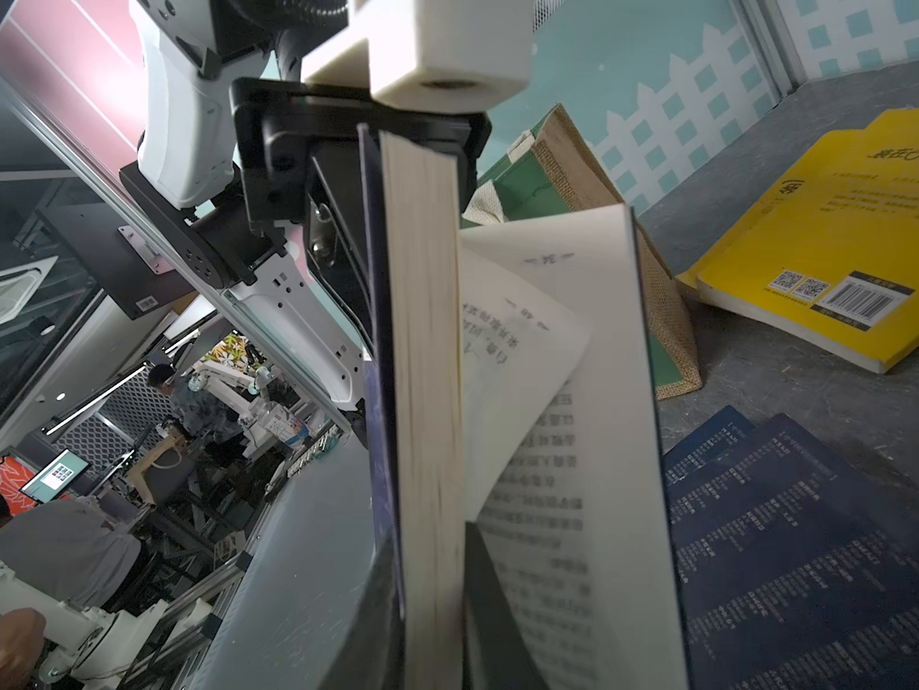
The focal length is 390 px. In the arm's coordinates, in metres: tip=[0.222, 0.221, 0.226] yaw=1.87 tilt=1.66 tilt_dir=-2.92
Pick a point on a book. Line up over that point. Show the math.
Book: pixel (826, 595)
Where the gripper would land: below the picture
Offset right in the picture ≈ 0.082 m
Offset up in the picture ≈ 0.056 m
Picture right, in the arm's axes = (cos(yaw), sin(yaw)) = (cos(1.87), sin(1.87)) = (-0.295, 0.956)
Picture up, in the arm's axes = (-sin(yaw), cos(yaw)) = (-0.956, -0.295)
Move = offset right × picture right + offset up × picture up = 0.082 × (-0.295, 0.956) + 0.056 × (-0.956, -0.295) = (-0.078, 0.062) m
New position = tip + move = (0.222, 0.221) + (-0.078, 0.062) = (0.144, 0.283) m
Distance to move = √((-0.078)² + 0.062²) = 0.100 m
Already lined up (within 0.02 m)? 0.100 ≥ 0.02, so no
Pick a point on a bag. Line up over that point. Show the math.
Bag: pixel (547, 178)
Where the gripper would land: below the picture
Offset right in the picture ≈ 0.117 m
Offset up in the picture ≈ 0.247 m
Picture right, in the arm's axes = (cos(yaw), sin(yaw)) = (cos(1.87), sin(1.87)) = (-0.295, 0.956)
Picture up, in the arm's axes = (-sin(yaw), cos(yaw)) = (-0.956, -0.295)
Move = offset right × picture right + offset up × picture up = 0.117 × (-0.295, 0.956) + 0.247 × (-0.956, -0.295) = (-0.271, 0.039) m
New position = tip + move = (0.222, 0.221) + (-0.271, 0.039) = (-0.049, 0.260) m
Distance to move = √((-0.271)² + 0.039²) = 0.274 m
Already lined up (within 0.02 m)? 0.274 ≥ 0.02, so no
